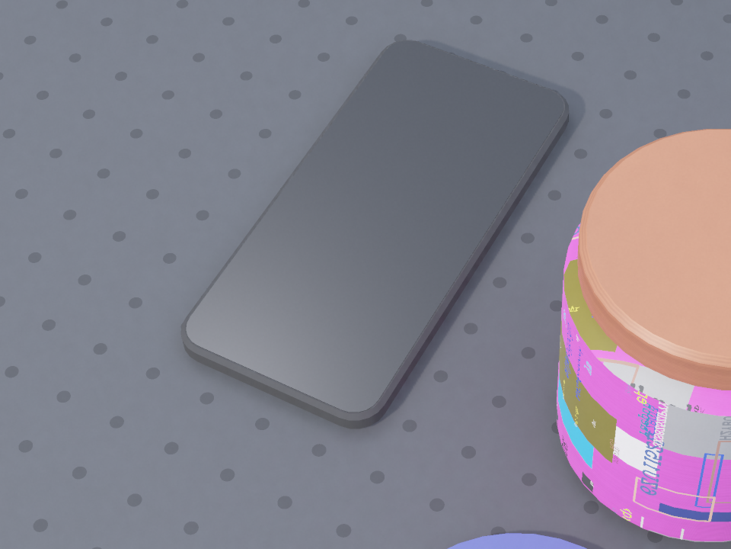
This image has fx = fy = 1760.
The nearer to the camera, of point [715, 248] and the phone @ [376, 233], is point [715, 248].
Taking depth into account, the phone @ [376, 233] and point [628, 103] are 11.1 cm apart.
The range from the camera to point [712, 171] is 49.0 cm.
The actual distance between point [234, 355] and point [712, 171] is close to 17.0 cm.
In the real scene, point [607, 502] and point [361, 410] are separated by 8.2 cm, point to point.
The camera sees point [234, 355] at a depth of 56.9 cm.
Between point [628, 103] and point [582, 501], the one lying at greater depth is point [628, 103].
Measured point to point, point [715, 248] and point [582, 501] are 10.5 cm apart.
